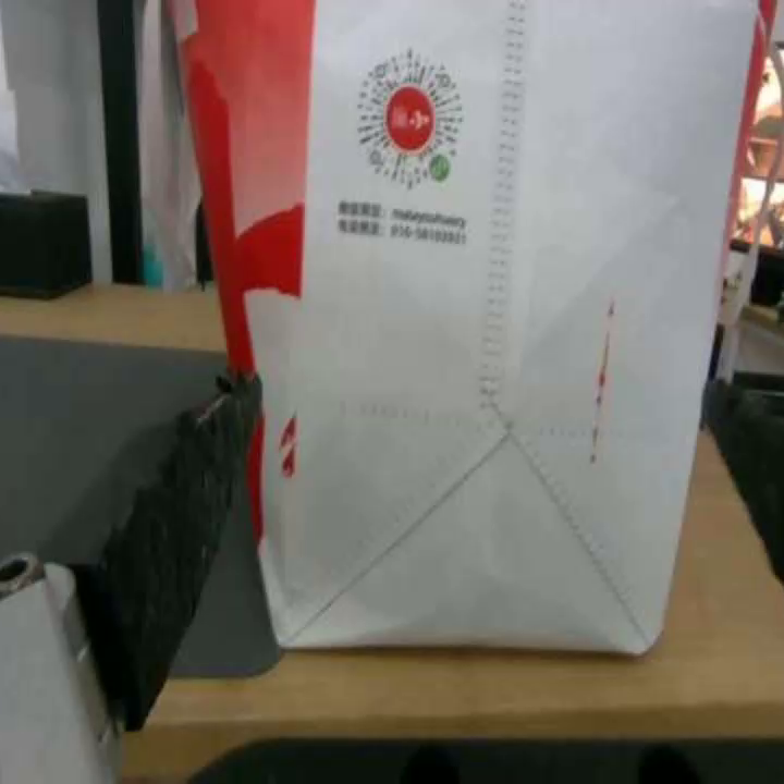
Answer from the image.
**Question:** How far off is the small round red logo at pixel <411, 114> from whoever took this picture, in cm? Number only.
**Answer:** 22.6

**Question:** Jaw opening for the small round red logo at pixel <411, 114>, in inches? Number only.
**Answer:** 0.8

